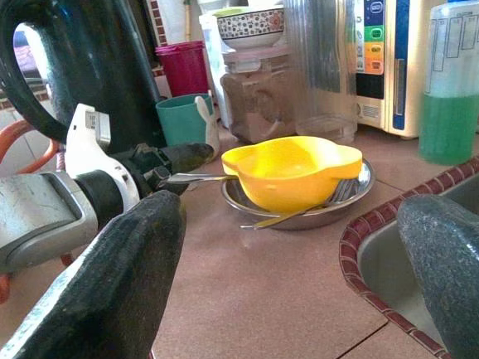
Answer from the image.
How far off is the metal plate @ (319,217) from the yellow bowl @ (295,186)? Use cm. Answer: around 3.7 centimetres
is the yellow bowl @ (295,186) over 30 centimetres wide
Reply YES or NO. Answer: NO
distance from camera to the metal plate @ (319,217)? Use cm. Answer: around 30.8 centimetres
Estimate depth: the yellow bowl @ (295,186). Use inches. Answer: around 11.9 inches
